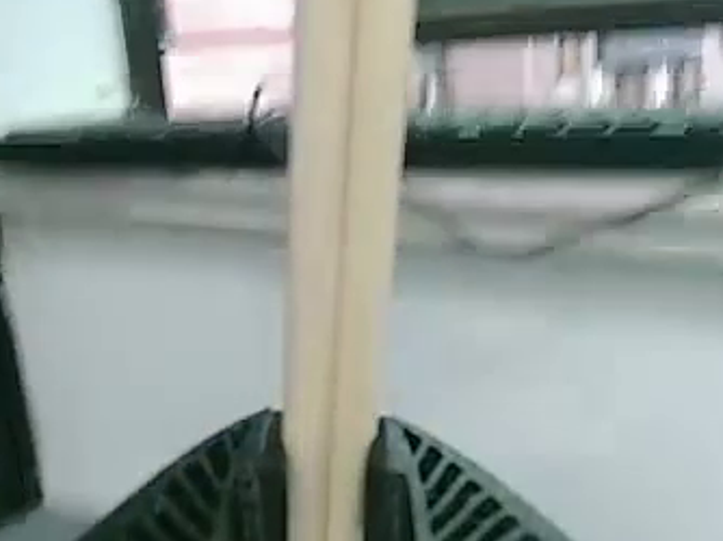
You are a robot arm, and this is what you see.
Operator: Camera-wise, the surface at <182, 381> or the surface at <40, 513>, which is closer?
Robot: the surface at <182, 381>
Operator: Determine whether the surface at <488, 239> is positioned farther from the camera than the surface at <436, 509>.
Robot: yes
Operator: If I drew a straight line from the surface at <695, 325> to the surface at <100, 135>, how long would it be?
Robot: approximately 34.9 cm
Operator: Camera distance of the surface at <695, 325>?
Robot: approximately 41.7 cm
